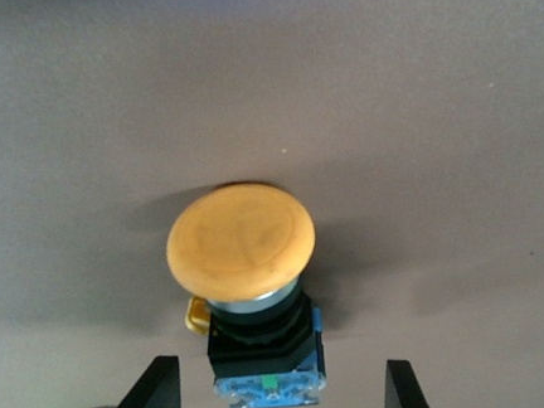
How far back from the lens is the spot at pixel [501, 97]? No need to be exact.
about 12 centimetres
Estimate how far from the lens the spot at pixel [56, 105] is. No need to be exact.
about 12 centimetres
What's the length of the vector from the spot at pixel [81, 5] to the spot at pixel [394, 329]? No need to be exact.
about 15 centimetres
